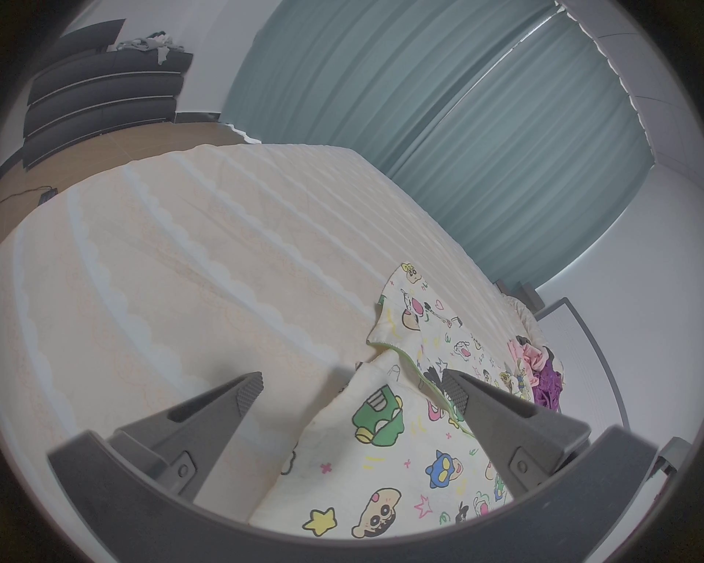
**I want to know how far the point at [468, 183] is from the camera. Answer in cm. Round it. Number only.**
114

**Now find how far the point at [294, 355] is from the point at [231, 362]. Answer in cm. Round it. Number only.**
5

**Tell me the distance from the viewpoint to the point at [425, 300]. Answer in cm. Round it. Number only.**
33

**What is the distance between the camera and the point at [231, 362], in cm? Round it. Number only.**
11

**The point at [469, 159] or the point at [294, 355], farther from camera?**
point at [469, 159]

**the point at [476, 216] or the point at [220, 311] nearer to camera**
point at [220, 311]

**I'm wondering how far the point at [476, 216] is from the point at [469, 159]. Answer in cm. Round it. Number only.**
42

